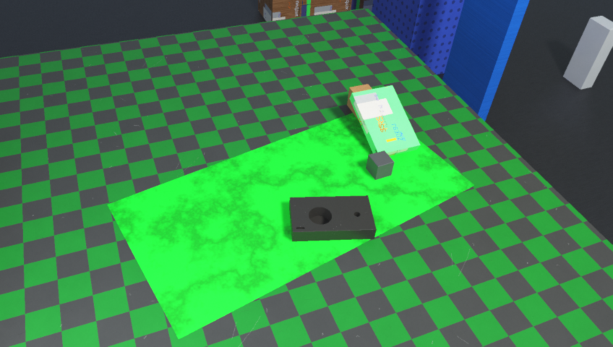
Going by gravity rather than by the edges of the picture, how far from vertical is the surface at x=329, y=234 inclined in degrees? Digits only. 1
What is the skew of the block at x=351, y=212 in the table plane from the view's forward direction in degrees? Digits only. 82
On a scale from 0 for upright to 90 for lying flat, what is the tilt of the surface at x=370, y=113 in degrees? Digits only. 68
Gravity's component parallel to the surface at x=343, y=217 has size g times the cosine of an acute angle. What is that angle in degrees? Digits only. 90
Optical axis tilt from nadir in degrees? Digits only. 47
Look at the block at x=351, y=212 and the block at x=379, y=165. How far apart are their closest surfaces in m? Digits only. 0.07
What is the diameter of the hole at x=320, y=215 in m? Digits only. 0.04
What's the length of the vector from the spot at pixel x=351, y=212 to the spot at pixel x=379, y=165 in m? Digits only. 0.13
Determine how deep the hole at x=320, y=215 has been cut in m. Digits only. 0.02
